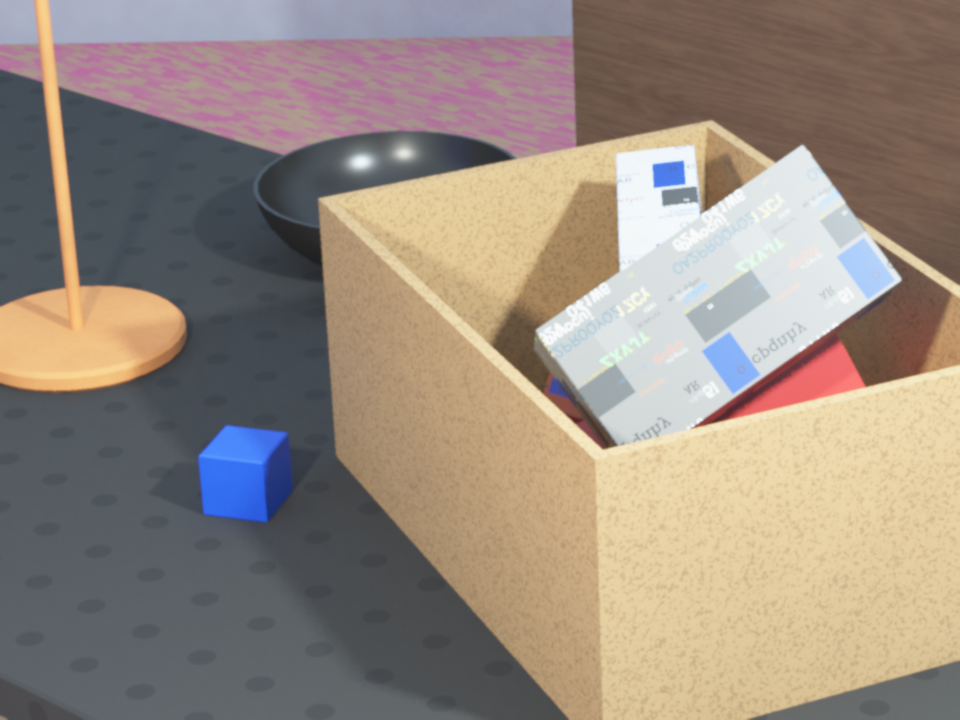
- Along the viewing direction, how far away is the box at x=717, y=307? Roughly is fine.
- The image puts the box at x=717, y=307 at a depth of 156 centimeters.
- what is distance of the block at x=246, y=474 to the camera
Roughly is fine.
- Seen from the camera, the block at x=246, y=474 lies at a depth of 175 centimeters.
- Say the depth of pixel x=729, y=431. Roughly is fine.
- In this image, the depth of pixel x=729, y=431 is roughly 147 centimeters.
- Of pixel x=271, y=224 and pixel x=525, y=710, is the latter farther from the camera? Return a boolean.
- false
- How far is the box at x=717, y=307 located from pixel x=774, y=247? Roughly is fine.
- The segment joining the box at x=717, y=307 and pixel x=774, y=247 has a length of 4 centimeters.
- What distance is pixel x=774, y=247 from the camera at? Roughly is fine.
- Pixel x=774, y=247 appears at a camera distance of 156 centimeters.
